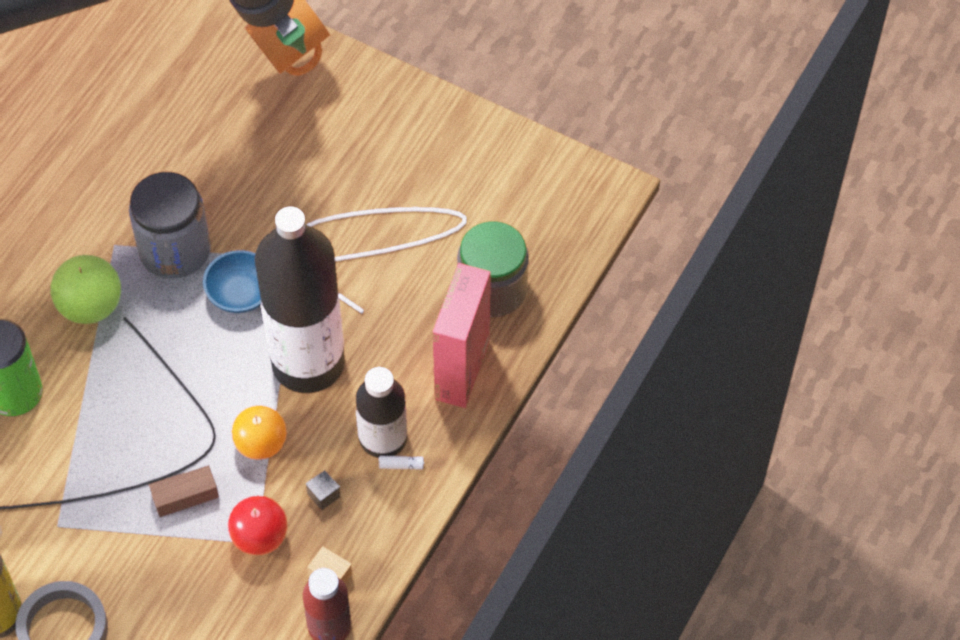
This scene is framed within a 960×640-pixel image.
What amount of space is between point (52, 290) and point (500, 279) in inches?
20.78

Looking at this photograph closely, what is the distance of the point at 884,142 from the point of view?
3.62m

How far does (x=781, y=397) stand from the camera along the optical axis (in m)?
3.02

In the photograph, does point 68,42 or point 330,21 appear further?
point 330,21

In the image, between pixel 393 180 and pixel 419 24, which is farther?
pixel 419 24

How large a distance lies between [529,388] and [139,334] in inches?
18.45

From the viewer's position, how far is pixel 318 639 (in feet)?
8.10

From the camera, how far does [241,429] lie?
8.367 ft

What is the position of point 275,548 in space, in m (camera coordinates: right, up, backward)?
(-0.229, -0.256, -2.510)

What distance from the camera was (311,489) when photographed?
2.54 metres

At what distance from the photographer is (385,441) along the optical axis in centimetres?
255.6

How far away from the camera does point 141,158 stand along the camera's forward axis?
9.189ft

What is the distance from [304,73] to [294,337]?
45.6 centimetres

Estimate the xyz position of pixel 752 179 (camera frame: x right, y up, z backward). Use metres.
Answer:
(0.254, 0.131, -2.087)

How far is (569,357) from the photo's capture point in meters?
3.42

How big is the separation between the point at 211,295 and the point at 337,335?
200 mm

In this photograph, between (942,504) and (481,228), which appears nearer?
(481,228)

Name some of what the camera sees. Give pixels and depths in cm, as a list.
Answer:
- bottle [381,414]: 250.5 cm
- cube [323,490]: 254.2 cm
